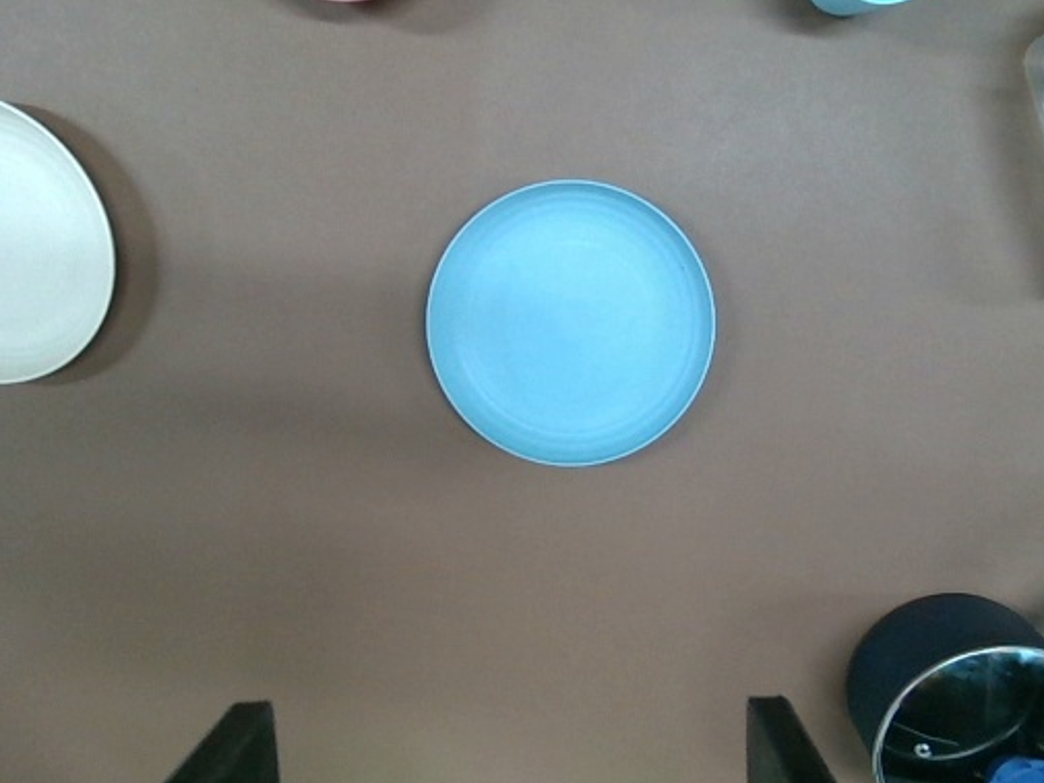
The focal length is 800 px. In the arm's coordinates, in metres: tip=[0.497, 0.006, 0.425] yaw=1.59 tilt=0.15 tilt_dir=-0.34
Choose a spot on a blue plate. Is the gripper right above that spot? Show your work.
Blue plate: at (569, 321)
Where the gripper would land: (578, 349)
Error right in the picture ≈ -0.006 m
Error up in the picture ≈ 0.020 m
Picture right, in the arm's axes = (cos(yaw), sin(yaw)) = (cos(1.59), sin(1.59)) = (-0.019, 1.000)
Picture up, in the arm's axes = (-sin(yaw), cos(yaw)) = (-1.000, -0.019)
Move = error right × picture right + error up × picture up = -0.006 × (-0.019, 1.000) + 0.020 × (-1.000, -0.019) = (-0.020, -0.006) m
Target = tip + move = (0.497, 0.006) + (-0.020, -0.006) = (0.477, 0.000) m
Distance to move = √((-0.020)² + (-0.006)²) = 0.021 m
Lined up (within 0.02 m)? 0.021 ≥ 0.02, so no
